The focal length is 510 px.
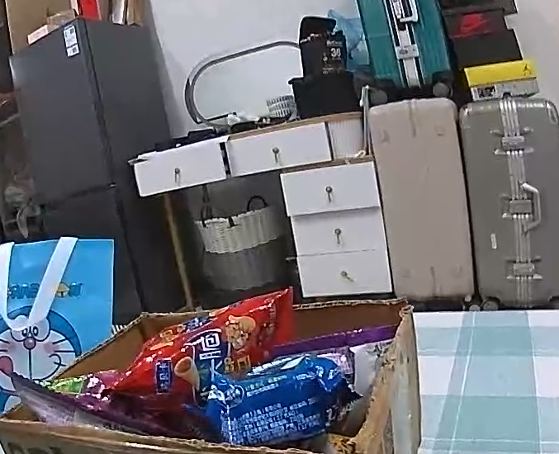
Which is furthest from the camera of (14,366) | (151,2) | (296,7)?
(151,2)

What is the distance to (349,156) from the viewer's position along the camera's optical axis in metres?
1.799

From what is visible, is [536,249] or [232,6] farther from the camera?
[232,6]

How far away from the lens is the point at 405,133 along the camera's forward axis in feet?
5.488

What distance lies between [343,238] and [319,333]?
154.8 centimetres

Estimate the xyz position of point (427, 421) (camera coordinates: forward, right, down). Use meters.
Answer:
(0.336, 0.109, 0.136)

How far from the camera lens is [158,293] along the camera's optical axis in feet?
7.366

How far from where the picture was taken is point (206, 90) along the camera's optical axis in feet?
7.661

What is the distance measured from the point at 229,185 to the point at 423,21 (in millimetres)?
1212

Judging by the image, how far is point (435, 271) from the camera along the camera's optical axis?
1728mm

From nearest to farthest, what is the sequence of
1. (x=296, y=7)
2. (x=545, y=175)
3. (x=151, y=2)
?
(x=545, y=175) < (x=296, y=7) < (x=151, y=2)

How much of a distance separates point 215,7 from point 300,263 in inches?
52.58

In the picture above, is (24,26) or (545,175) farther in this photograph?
(24,26)

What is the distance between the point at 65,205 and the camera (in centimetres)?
224.3

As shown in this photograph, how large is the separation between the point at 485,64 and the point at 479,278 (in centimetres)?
76.1

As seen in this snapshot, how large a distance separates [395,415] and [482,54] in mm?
1744

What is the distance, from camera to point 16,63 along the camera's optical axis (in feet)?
7.100

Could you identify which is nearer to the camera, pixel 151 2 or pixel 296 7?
pixel 296 7

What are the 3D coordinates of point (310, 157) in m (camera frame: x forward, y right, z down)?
(1.818, 0.110, -0.253)

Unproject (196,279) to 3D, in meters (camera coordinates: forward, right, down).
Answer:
(2.332, -0.386, 0.240)

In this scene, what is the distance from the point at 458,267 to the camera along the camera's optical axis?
1.693m

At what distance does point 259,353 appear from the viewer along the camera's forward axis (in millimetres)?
236

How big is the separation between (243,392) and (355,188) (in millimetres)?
1631
